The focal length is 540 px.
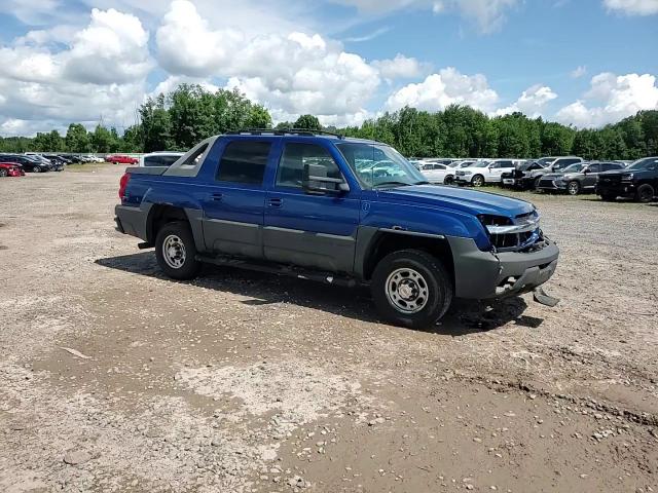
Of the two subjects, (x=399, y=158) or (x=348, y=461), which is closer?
(x=348, y=461)

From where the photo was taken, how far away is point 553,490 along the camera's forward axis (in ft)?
9.61

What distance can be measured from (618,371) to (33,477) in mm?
4289

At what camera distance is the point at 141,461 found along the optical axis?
314 centimetres

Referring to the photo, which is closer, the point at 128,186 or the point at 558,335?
the point at 558,335

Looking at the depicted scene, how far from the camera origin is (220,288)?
7.04m

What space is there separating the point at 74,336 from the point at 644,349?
532cm

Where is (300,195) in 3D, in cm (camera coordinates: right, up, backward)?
(-32, 58, -613)

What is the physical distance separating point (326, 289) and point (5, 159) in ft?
160

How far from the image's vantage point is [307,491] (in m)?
2.89

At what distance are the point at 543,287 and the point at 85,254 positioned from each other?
7359mm

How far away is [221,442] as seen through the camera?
11.0 ft

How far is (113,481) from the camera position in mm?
2947

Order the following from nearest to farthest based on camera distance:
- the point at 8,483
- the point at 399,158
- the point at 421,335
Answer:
1. the point at 8,483
2. the point at 421,335
3. the point at 399,158

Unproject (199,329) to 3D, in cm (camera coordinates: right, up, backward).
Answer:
(-129, -83, -540)

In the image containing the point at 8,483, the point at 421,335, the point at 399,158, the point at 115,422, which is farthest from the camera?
the point at 399,158

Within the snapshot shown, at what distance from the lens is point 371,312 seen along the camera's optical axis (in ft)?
19.9

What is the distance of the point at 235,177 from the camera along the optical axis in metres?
6.78

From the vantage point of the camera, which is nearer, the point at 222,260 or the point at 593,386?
the point at 593,386

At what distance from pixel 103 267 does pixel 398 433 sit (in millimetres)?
6225

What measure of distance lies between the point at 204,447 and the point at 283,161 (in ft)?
12.6

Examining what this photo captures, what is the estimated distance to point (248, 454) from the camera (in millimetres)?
3217

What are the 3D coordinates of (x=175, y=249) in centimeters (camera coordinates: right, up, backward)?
(-210, -4, -740)
